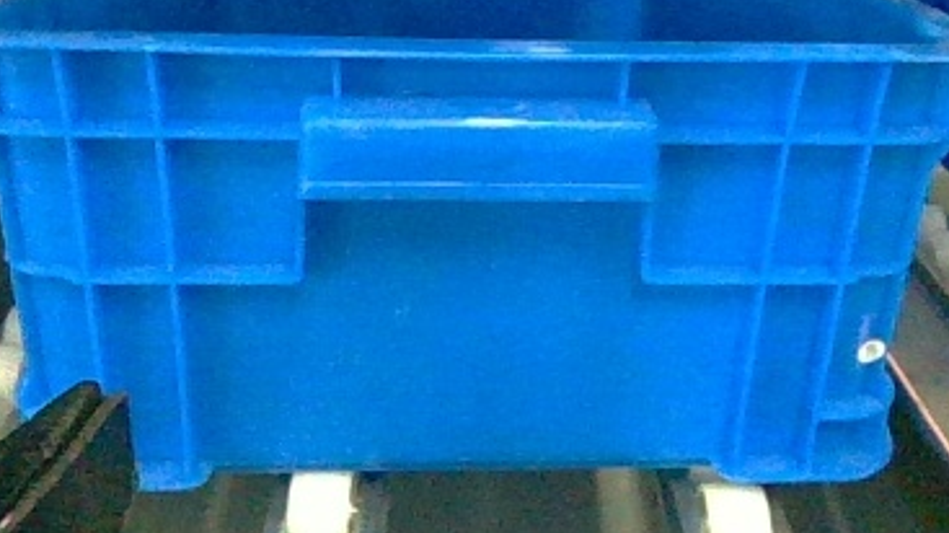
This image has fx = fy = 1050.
Would moving the gripper 100 mm in its pointing direction leave it still before the container at (451, 169)?
yes

Tell me if the container at (451, 169) is further right than the fingers.
no

